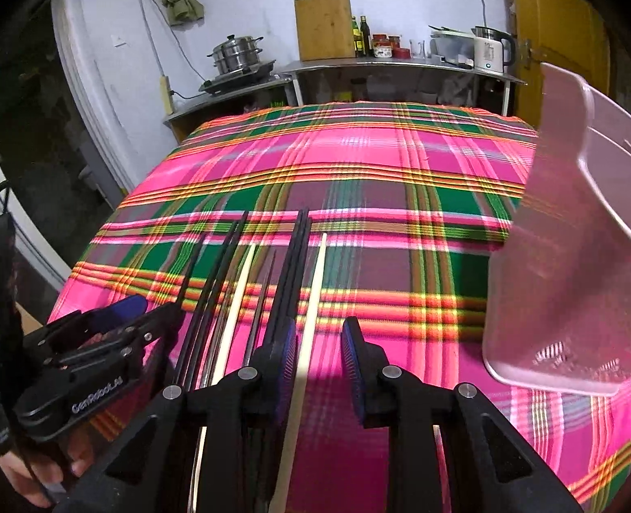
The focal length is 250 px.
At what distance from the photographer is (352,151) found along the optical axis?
10.22 inches

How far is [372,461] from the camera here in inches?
3.46

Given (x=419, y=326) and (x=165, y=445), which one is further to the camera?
(x=419, y=326)

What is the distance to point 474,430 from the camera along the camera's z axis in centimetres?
4.5

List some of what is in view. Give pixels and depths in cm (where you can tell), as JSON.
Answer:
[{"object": "pink utensil holder", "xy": [571, 274]}, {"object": "counter", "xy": [400, 64], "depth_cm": 77.2}, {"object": "kettle", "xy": [489, 49]}, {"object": "steamer pot", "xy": [237, 54], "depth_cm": 90.2}]

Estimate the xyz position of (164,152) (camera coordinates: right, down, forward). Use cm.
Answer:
(-81.5, -57.0, 110.0)

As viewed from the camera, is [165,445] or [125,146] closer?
[165,445]

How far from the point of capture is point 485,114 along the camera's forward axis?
339mm

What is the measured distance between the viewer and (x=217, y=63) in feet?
3.092

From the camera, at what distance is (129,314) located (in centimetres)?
15.9

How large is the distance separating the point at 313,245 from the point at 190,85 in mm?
1614

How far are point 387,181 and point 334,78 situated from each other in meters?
1.270

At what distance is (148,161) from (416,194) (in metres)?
1.328

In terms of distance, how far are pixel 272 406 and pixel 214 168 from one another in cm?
32.4

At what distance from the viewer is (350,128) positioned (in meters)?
0.313

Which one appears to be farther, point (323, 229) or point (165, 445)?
point (323, 229)

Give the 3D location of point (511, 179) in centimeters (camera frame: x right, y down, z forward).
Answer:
(21.3, -8.6, 20.2)

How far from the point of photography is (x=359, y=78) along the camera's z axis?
1.104m
